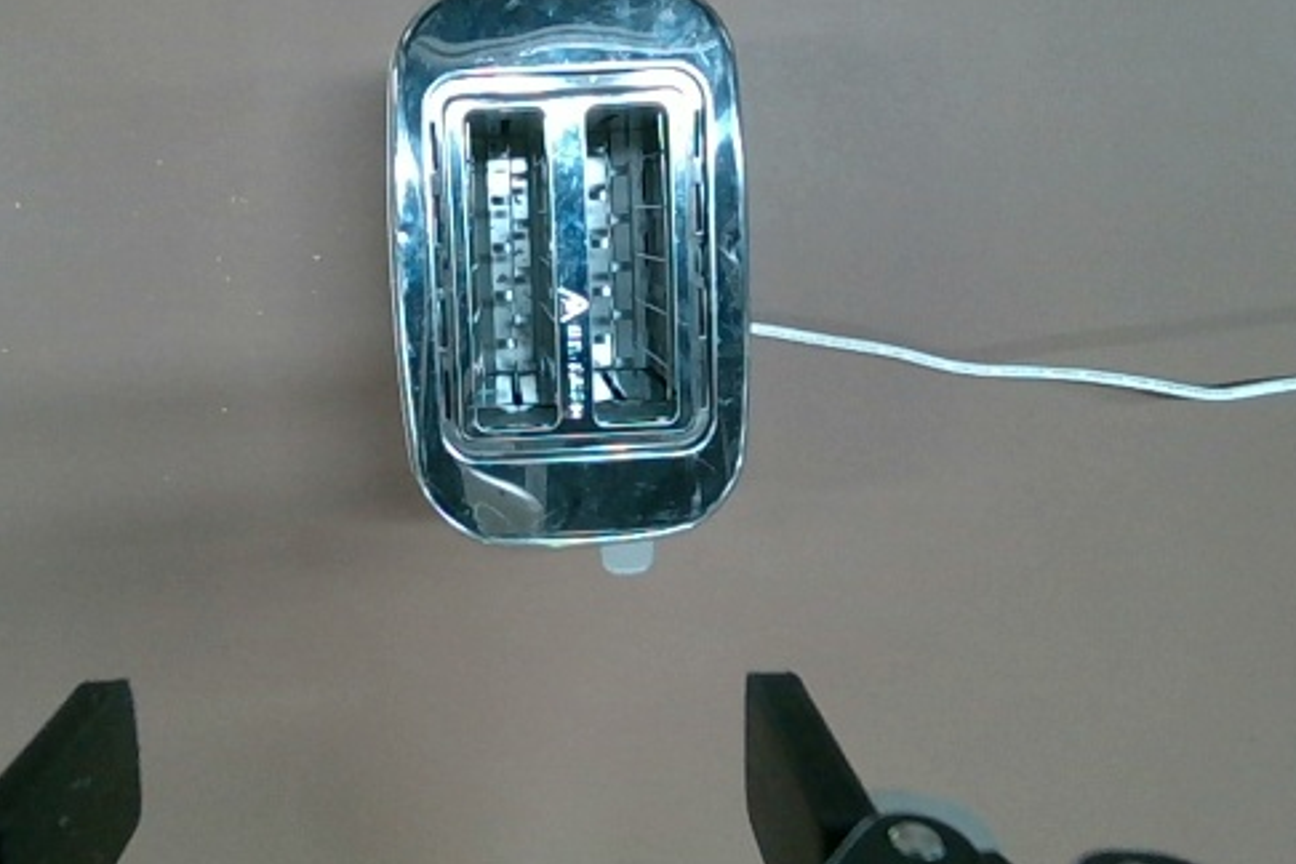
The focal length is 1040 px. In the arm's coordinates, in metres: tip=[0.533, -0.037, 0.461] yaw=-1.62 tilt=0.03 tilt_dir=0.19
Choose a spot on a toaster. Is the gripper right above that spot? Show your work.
Toaster: at (566, 294)
Where the gripper would land: (485, 390)
Gap right in the picture ≈ 0.036 m
Gap up in the picture ≈ 0.045 m
Picture right, in the arm's axes = (cos(yaw), sin(yaw)) = (cos(-1.62), sin(-1.62)) = (-0.049, -0.999)
Picture up, in the arm's axes = (-sin(yaw), cos(yaw)) = (0.999, -0.049)
Move = gap right × picture right + gap up × picture up = 0.036 × (-0.049, -0.999) + 0.045 × (0.999, -0.049) = (0.043, -0.038) m
New position = tip + move = (0.533, -0.037) + (0.043, -0.038) = (0.576, -0.075) m
Distance to move = √(0.043² + (-0.038)²) = 0.057 m
Lined up (within 0.02 m)? 0.057 ≥ 0.02, so no
